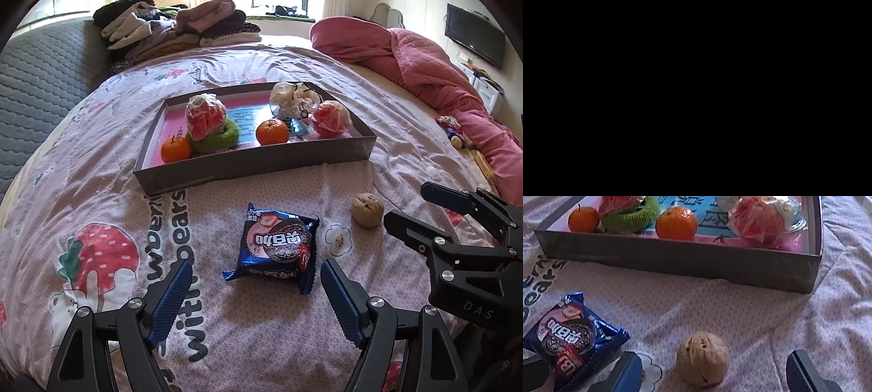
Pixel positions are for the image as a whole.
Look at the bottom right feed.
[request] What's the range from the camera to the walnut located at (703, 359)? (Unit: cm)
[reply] ~15.4 cm.
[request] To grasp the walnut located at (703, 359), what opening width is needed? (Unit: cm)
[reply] ~3.1 cm.
